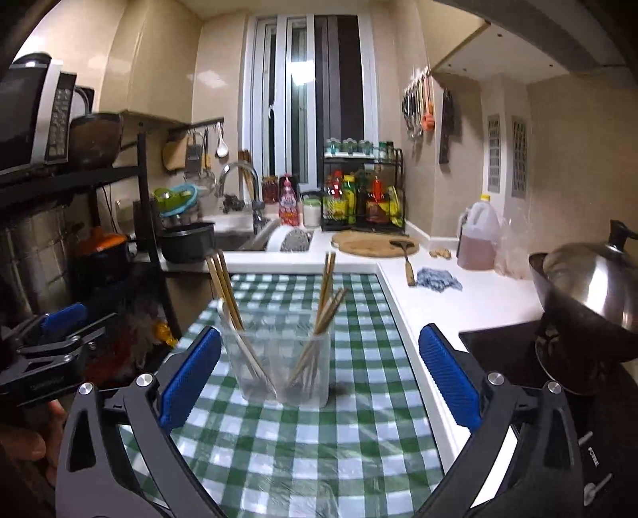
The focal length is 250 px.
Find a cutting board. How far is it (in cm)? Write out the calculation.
Position in the image: (349, 242)
Endpoints: (331, 240), (418, 249)
Span in pixels = sqrt((418 - 331)^2 + (249 - 240)^2) = 87 px
Real span ≈ 33.6 cm
Distance from the camera = focal length * real span / span in pixels = 250 * 33.6 / 87 = 96.6 cm
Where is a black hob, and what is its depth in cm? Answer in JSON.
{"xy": [499, 344], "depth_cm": 34.4}
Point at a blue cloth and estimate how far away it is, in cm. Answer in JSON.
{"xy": [428, 277], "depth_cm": 58.8}
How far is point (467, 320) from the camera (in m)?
0.439
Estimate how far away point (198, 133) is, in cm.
115.9
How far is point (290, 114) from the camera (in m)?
1.220
